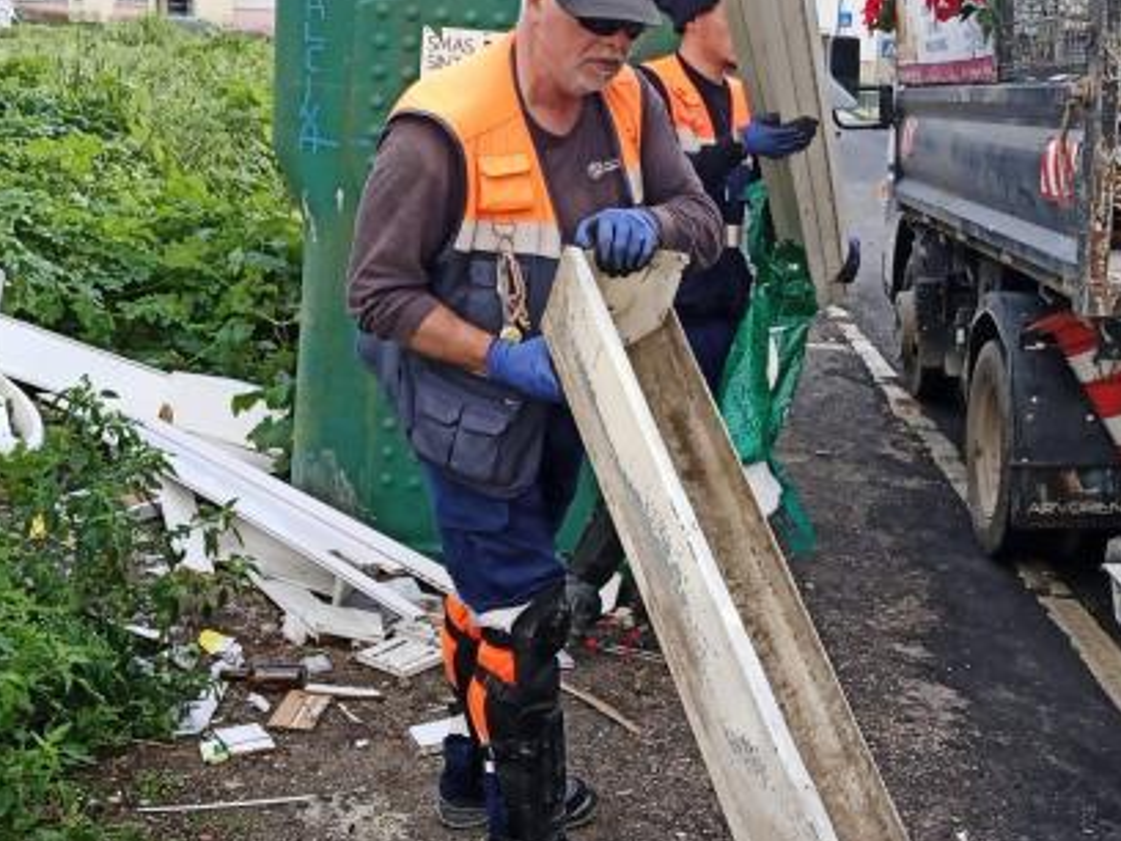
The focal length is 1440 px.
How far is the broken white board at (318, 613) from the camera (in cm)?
444.9
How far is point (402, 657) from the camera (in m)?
4.309
